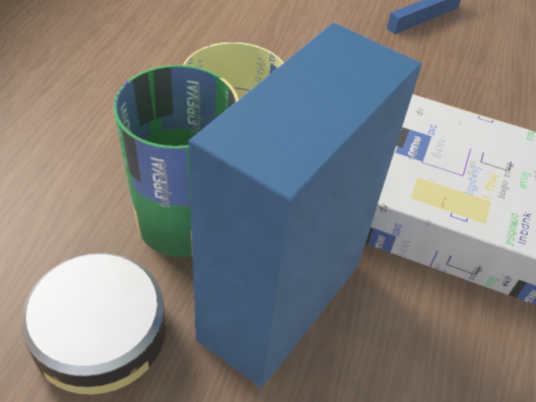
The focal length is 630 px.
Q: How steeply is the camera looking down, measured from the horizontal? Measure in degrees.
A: about 50°
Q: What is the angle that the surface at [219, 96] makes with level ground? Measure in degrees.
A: about 88°
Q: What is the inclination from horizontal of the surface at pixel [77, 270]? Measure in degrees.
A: about 0°
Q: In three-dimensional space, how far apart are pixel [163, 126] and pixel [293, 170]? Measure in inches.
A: about 8.0 in
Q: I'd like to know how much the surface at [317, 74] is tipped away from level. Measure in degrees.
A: about 0°
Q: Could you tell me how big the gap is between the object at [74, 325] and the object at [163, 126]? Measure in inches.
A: about 1.2 in
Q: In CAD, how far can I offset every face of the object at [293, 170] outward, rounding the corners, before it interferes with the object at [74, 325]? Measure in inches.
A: about 0.8 in
